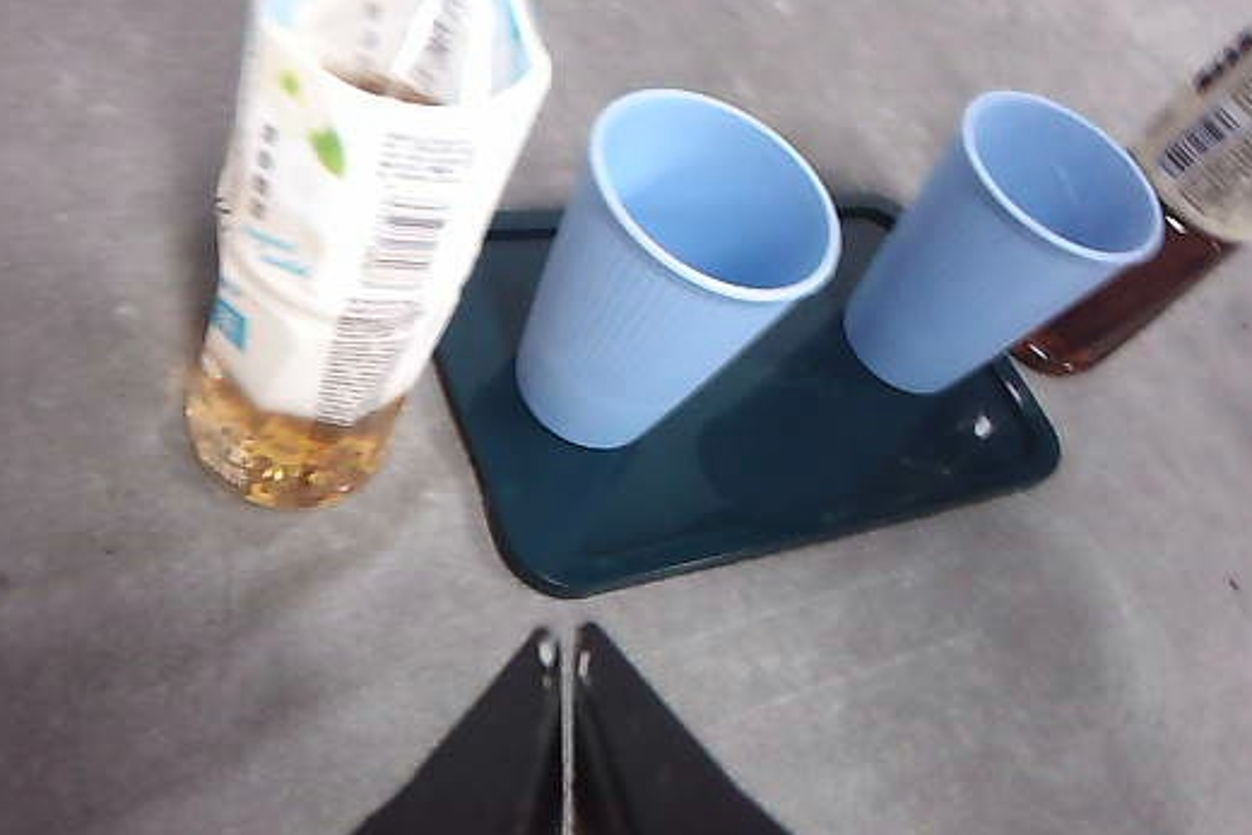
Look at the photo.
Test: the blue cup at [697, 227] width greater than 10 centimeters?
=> No
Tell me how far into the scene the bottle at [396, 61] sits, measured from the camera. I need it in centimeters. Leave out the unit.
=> 21.9
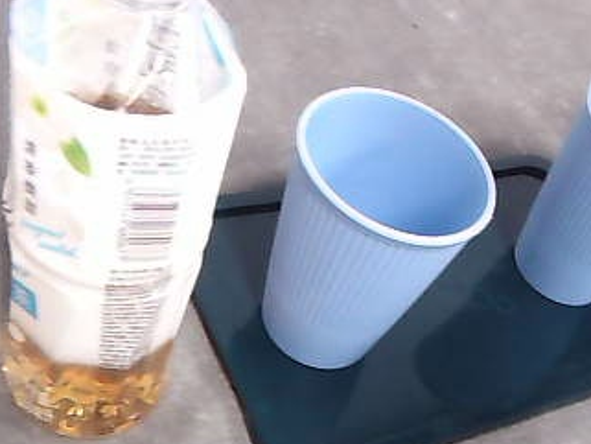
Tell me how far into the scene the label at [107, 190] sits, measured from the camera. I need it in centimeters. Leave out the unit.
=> 22.4
